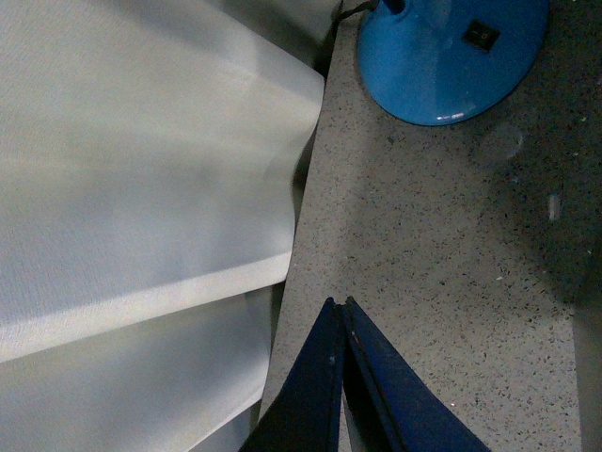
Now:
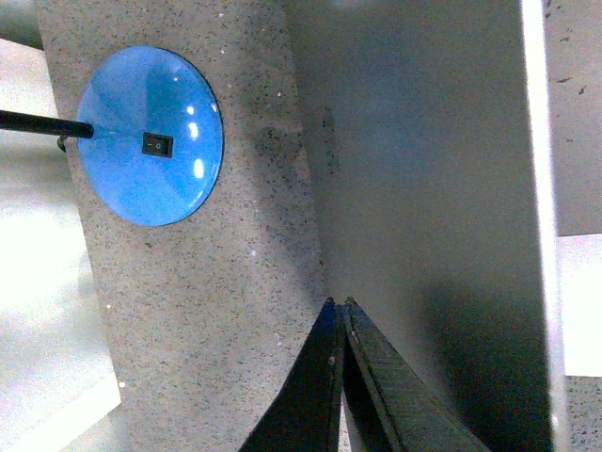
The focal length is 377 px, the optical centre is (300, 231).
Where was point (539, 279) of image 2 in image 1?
out of view
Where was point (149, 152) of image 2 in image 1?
[469, 39]
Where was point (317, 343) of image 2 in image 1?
on the gripper
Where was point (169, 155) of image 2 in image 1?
[487, 49]
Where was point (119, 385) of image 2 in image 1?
[292, 265]
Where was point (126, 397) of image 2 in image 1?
[293, 278]
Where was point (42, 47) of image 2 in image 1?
out of view
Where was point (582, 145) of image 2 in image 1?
out of view
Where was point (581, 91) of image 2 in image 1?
out of view
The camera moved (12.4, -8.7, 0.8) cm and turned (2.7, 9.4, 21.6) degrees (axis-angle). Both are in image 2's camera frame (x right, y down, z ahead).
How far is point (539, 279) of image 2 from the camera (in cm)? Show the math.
In image 1: out of view, so can't triangulate
Depth by eye ≈ 6.6 cm
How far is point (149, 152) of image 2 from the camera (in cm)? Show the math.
In image 1: (469, 39)
Lens distortion: small
Without the rotation = (469, 39) rotated by (-2.7, -9.4, -21.6) degrees = (325, 34)
Parallax in x = 325 - 149 = 176 px
Pixels from centre = 325 - 300 = 25 px
Depth = (focal length · move right - pixels from centre · move ahead) / parallax = (377 · 12.4 - 25 · 0.8) / 176 = (4674.8 - 20) / 176 = 4654.8 / 176 = 26.4 cm
